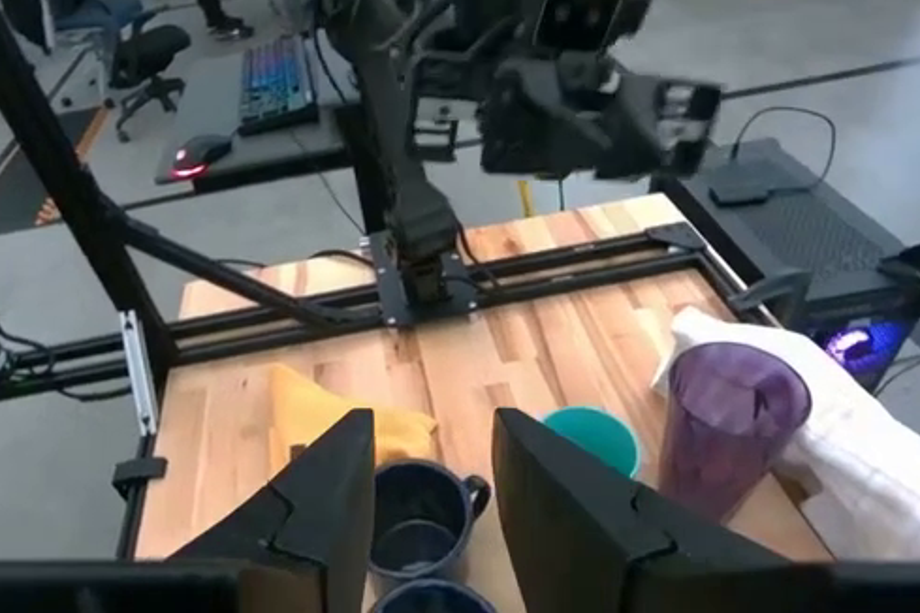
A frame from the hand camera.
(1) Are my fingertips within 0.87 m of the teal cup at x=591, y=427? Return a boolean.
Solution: true
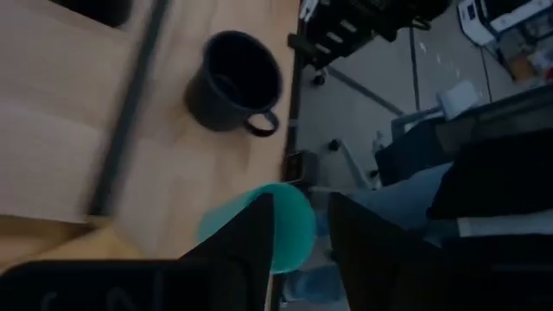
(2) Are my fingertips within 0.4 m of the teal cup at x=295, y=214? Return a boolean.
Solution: true
